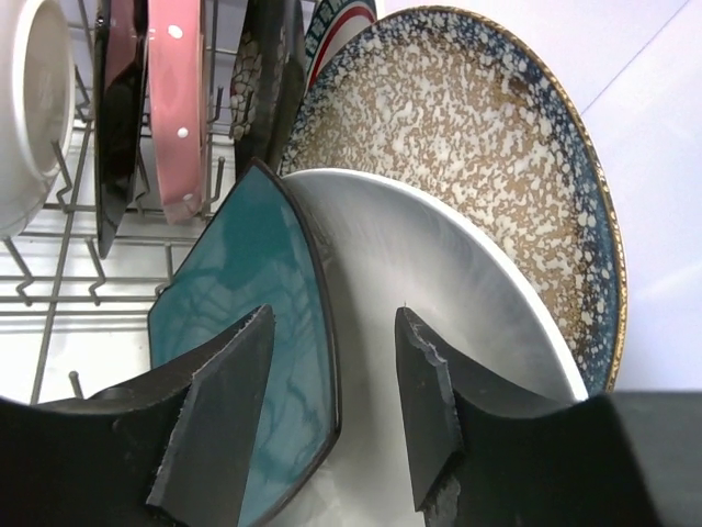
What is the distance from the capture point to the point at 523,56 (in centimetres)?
15.9

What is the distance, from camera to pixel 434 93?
213 mm

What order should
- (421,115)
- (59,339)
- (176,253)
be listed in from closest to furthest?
(421,115) → (59,339) → (176,253)

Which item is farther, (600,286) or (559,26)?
(559,26)

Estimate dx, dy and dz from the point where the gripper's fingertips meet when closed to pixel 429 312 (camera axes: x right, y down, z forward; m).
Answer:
(0.034, -0.001, 0.005)

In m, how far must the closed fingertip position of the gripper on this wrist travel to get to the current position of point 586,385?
0.093

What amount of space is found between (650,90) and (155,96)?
516 mm

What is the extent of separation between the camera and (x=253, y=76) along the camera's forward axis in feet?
1.328

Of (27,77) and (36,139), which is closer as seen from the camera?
(27,77)

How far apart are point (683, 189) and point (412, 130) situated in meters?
0.380

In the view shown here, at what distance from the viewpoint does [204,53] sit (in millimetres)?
294

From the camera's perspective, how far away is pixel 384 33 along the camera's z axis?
0.746ft

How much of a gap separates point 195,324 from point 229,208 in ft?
0.255

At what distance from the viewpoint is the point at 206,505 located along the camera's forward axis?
8.2 centimetres

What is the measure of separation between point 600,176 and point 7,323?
39.7cm

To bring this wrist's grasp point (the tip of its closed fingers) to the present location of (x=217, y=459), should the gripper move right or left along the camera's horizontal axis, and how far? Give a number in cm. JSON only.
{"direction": "left", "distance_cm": 2.1}

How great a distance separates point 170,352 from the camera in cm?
29.4

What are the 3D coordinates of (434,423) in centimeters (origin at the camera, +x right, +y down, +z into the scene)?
(1.7, 3.0, 8.5)

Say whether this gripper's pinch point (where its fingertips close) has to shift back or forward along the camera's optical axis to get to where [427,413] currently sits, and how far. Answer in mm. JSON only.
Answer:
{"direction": "back", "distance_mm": 56}

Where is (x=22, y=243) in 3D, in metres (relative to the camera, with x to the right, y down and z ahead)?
(-0.271, -0.022, 0.350)

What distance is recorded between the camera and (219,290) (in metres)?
0.248

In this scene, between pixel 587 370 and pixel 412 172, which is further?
pixel 412 172

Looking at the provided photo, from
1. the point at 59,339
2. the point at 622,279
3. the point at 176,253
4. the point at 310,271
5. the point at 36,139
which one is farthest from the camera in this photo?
the point at 176,253

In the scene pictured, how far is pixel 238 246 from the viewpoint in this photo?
23.5 cm

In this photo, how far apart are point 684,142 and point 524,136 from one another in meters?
0.397

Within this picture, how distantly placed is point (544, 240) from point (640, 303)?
0.406m

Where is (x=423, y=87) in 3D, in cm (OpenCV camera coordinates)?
(3.7, -9.3, 21.9)
